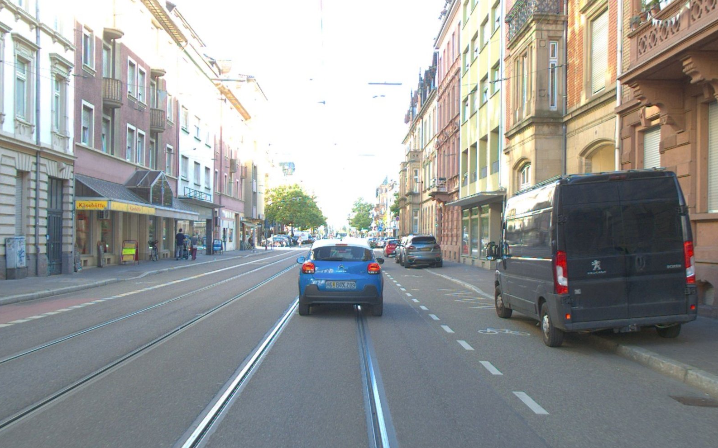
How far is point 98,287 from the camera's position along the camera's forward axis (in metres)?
23.4

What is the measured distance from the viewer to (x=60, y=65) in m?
27.7

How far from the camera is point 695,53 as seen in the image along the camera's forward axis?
41.1ft

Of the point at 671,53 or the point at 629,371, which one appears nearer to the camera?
the point at 629,371

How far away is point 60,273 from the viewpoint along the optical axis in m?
28.5

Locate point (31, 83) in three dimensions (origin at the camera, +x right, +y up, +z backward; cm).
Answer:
(-1136, 466, -2556)

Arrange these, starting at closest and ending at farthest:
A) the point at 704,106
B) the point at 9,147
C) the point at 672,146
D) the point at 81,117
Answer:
1. the point at 704,106
2. the point at 672,146
3. the point at 9,147
4. the point at 81,117

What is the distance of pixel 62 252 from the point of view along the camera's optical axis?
28739 mm

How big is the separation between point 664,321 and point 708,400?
283 centimetres

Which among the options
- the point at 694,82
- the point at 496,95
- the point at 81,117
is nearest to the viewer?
the point at 694,82

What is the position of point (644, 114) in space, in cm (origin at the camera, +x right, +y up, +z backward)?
(671, 246, -1713)

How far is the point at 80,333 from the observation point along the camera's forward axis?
1167 centimetres

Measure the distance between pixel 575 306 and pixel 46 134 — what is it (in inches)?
865

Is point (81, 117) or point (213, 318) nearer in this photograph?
point (213, 318)

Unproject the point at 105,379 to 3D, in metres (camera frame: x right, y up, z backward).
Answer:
(-2.68, -1.57, -7.74)

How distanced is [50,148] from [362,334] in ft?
64.0

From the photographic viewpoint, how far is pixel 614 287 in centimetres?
1041

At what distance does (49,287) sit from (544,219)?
1557 cm

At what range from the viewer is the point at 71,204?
29.0 meters

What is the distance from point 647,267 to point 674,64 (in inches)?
192

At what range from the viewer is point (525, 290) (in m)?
12.9

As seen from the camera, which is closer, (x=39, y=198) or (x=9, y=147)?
(x=9, y=147)

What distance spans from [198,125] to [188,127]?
3427 millimetres
